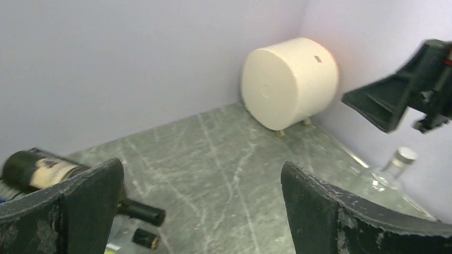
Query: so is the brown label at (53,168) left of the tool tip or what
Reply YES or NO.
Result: YES
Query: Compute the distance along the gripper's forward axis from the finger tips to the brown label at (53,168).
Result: Something like 15.7 cm.
